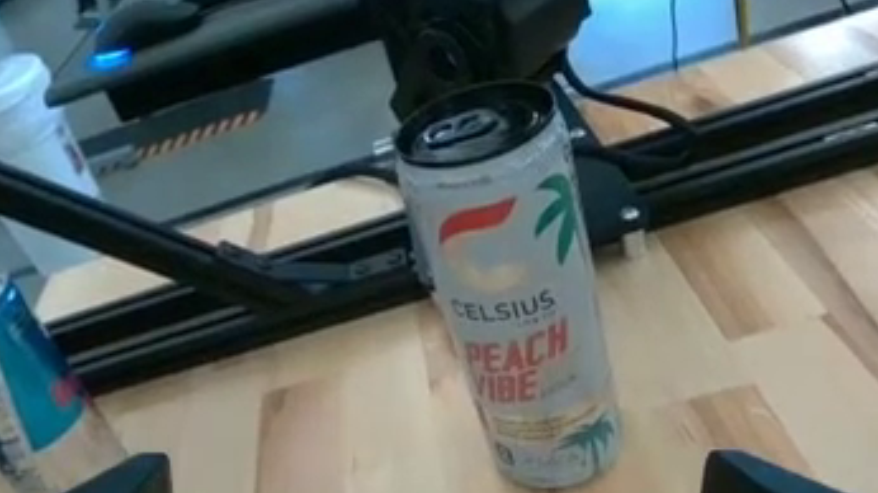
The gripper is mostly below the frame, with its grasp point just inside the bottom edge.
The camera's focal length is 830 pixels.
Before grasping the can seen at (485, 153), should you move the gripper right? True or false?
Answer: True.
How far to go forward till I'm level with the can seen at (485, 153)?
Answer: 0.160 m.
